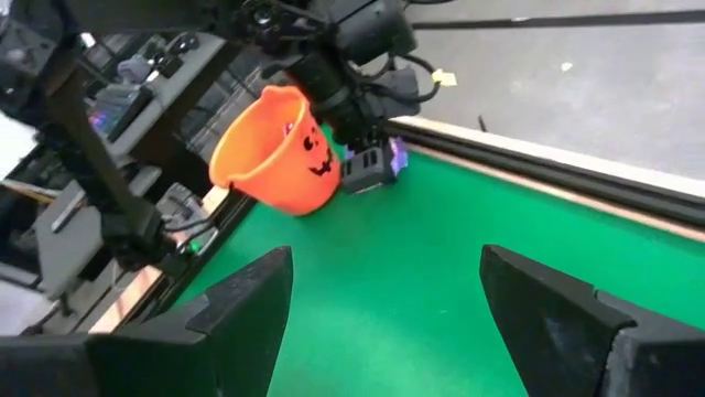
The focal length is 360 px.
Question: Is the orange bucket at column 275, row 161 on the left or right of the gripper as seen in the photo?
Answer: left

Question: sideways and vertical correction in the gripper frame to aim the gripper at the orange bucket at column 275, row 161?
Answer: left: 112 mm, then down: 53 mm

